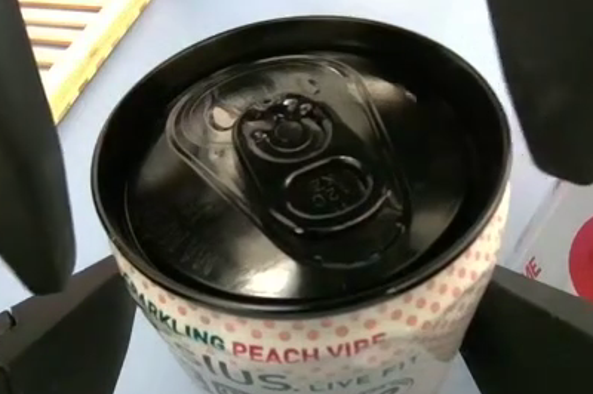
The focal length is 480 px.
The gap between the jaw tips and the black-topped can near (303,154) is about 4.0 centimetres.
